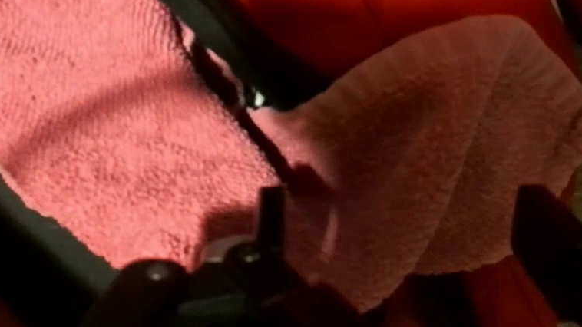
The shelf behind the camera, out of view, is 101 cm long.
Can you tell if the surface at <411, 320> is closer to the camera than the surface at <439, 191>?

no

Which object lies further away from the lens, the point seen at <90, 95> or the surface at <37, 236>?

The more distant is the surface at <37, 236>.

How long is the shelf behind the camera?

101 cm

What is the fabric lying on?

It is lying on dark and red surfaces.

How much distance separates the camera from the surface at <321, 250>?

Maybe 18.1cm.

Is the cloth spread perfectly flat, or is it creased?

Creased

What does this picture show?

A close-up of pink, towel-like fabric lying over dark and red surfaces, with dark gripper parts at the bottom edge.

Estimate the real-world distance between the point seen at <90, 95> and the surface at <399, 37>.

Estimated: 10.3cm.

